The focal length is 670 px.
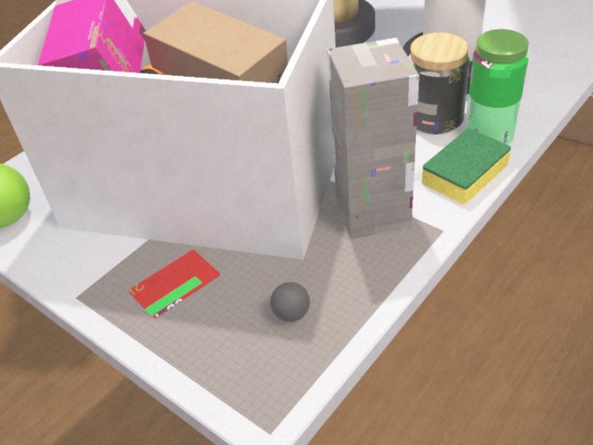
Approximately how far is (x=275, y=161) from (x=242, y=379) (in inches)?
8.25

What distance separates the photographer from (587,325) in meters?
1.364

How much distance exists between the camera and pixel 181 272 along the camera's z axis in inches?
28.87

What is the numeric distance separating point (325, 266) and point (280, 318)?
3.63 inches

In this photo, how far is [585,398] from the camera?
1245 mm

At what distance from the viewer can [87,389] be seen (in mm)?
1361

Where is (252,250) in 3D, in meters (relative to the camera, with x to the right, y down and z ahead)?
(-0.049, 0.032, 0.743)

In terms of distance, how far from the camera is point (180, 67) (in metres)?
0.697

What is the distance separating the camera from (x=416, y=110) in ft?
2.106

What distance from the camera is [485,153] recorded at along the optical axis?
0.791m

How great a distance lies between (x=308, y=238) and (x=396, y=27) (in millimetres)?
505

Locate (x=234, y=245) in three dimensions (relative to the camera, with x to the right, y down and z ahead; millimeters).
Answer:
(-69, 26, 745)

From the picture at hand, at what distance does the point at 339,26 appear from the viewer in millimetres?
1036

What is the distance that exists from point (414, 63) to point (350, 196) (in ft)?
0.750

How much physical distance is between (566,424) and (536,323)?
0.231 meters

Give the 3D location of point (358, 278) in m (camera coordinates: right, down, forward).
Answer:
(0.066, 0.059, 0.706)

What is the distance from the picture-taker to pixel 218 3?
2.492 ft

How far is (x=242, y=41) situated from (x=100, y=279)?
0.984 ft
